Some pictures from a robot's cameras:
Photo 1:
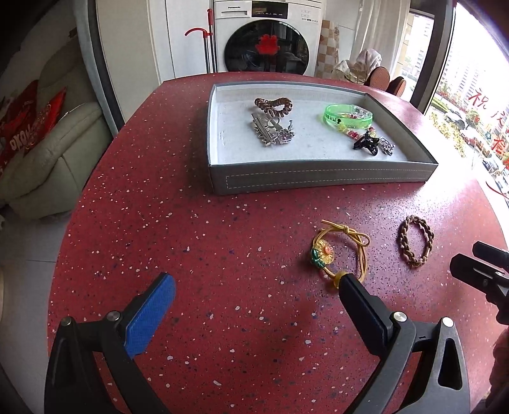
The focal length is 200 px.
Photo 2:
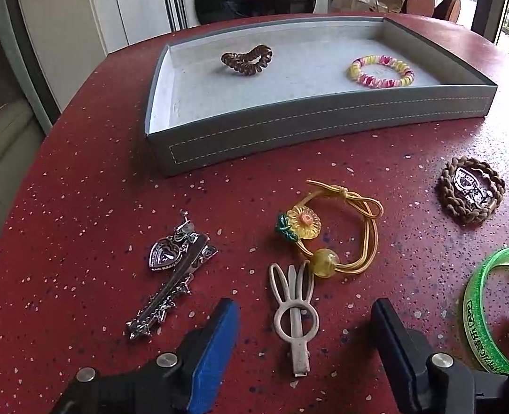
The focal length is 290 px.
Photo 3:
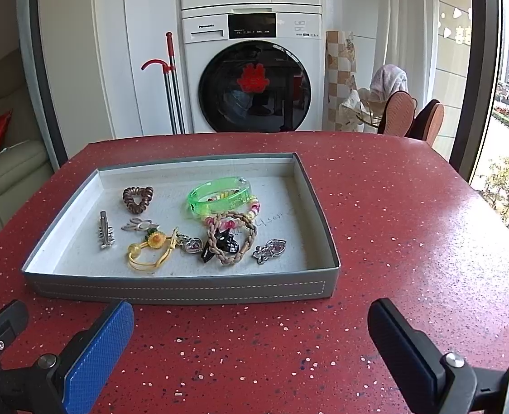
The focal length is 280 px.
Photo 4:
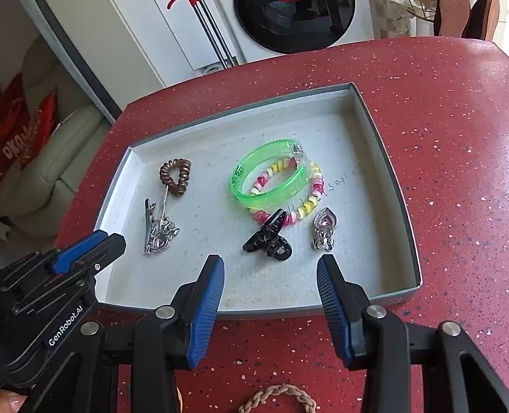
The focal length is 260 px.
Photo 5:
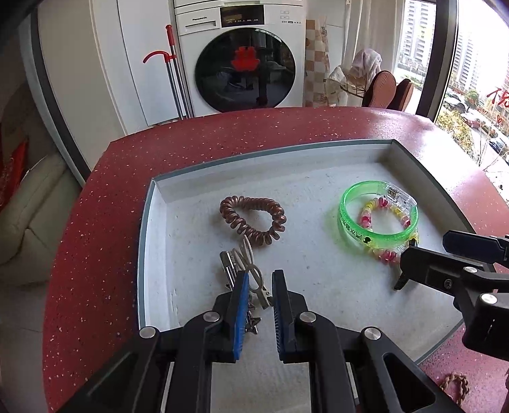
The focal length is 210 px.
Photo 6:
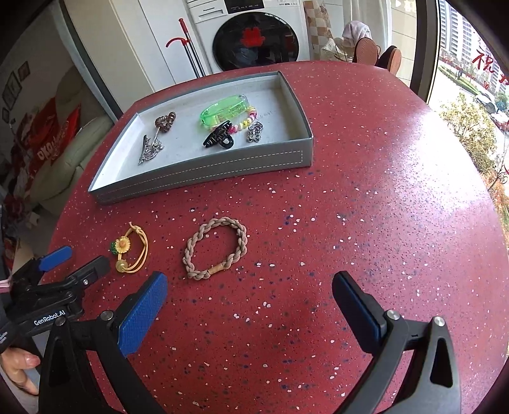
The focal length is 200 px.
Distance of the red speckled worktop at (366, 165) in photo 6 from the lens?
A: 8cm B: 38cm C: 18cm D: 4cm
C
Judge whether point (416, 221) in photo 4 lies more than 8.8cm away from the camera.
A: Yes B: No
A
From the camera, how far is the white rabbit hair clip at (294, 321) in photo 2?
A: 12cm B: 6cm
A
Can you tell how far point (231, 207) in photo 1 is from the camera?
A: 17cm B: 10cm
A
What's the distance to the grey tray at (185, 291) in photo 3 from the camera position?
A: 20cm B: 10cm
A
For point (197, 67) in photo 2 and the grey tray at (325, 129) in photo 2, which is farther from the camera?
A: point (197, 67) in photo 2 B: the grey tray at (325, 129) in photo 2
A
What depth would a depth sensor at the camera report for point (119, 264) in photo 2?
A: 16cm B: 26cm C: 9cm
A
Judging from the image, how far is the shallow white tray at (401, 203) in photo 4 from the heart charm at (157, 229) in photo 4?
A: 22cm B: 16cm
A
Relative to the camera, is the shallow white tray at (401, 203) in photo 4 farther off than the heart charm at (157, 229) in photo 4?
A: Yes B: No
B
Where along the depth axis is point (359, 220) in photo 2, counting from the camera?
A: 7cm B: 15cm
B
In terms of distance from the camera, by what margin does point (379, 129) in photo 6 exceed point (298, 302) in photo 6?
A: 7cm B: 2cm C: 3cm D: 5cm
A
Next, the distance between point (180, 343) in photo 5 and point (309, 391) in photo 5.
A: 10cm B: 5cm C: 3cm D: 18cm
A
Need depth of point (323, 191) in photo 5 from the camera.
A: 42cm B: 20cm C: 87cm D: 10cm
B
